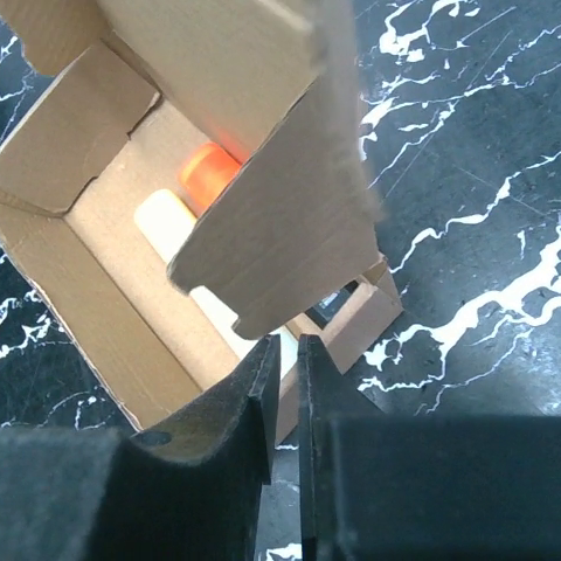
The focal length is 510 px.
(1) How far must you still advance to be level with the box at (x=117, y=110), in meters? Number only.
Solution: 0.152
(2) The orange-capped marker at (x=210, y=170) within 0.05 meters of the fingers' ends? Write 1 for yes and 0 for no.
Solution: 0
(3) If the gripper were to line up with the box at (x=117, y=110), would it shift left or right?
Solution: left
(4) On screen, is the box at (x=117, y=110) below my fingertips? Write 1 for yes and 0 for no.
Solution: 0
